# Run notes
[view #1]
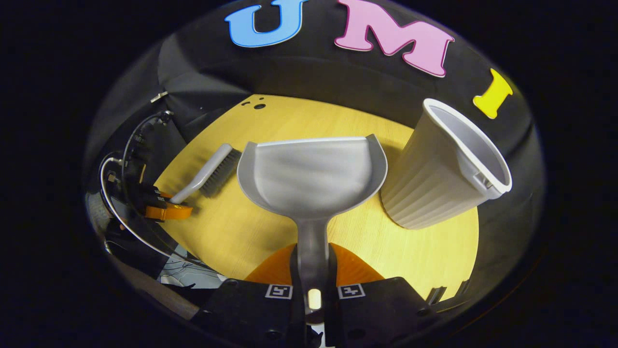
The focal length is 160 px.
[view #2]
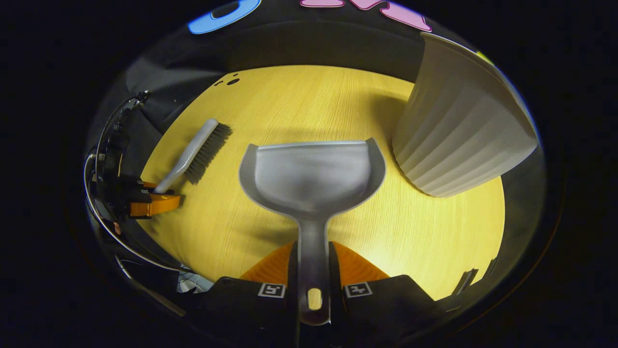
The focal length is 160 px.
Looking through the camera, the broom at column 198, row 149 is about 20.1 cm away.
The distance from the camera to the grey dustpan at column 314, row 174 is 18.4 cm.
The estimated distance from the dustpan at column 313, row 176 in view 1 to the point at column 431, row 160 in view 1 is 16.5 cm.
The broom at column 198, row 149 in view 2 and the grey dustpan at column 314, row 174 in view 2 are 19.6 cm apart.
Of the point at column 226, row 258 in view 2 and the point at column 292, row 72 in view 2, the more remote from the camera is the point at column 292, row 72 in view 2.
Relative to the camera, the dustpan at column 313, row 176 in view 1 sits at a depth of 17.9 cm.
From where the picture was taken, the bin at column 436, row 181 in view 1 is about 15.8 cm away.
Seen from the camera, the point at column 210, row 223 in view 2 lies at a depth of 19.4 cm.
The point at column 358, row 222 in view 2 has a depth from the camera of 19.0 cm.
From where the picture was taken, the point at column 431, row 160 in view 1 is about 16.0 cm away.
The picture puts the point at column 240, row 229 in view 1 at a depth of 26.7 cm.
